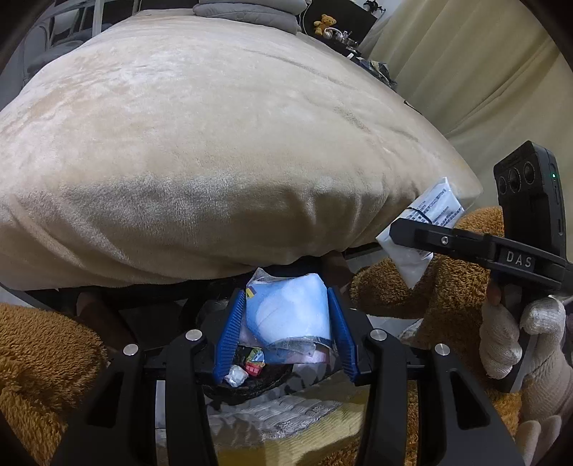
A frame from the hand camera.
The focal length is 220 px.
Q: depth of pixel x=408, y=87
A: approx. 127.2 centimetres
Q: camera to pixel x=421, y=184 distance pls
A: approx. 32.1 centimetres
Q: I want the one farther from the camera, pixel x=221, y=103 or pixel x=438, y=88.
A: pixel x=438, y=88
